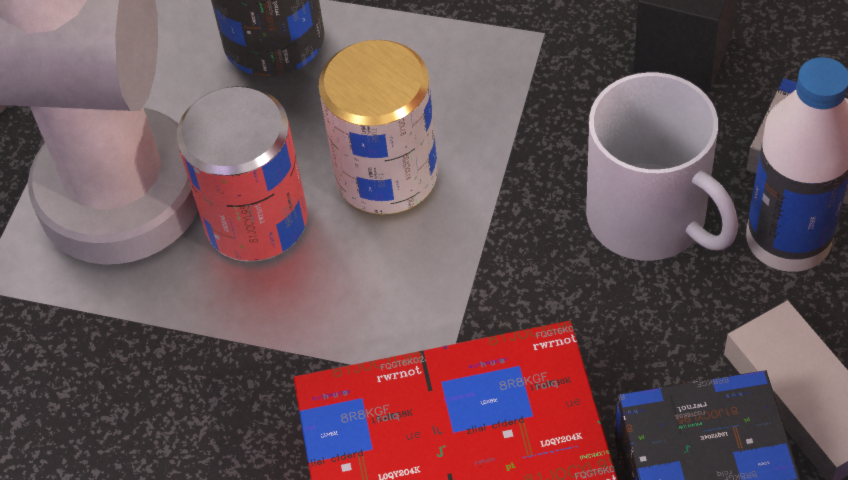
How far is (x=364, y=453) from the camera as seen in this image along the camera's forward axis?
975 mm

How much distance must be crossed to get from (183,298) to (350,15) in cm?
27.8

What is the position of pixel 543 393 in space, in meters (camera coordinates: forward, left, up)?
(0.990, -0.074, -0.095)

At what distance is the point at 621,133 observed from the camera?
1.114 metres

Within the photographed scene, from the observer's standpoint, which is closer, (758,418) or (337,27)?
(758,418)

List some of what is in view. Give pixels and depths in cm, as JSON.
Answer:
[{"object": "can", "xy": [243, 172], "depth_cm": 103.8}]

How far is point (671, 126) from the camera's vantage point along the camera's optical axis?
1.106m

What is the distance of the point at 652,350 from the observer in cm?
106.7

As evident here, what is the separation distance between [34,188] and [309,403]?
0.280 meters

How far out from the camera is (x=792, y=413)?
1006 mm

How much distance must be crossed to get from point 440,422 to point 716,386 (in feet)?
0.557

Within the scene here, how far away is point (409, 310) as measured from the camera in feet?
3.597

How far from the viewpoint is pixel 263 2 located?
1147 mm

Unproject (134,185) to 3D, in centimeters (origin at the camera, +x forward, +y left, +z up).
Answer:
(110.8, 20.0, 3.8)

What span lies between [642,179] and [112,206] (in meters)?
0.367

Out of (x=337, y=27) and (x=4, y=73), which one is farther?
(x=337, y=27)

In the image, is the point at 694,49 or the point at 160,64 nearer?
the point at 694,49

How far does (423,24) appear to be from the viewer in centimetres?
124.1
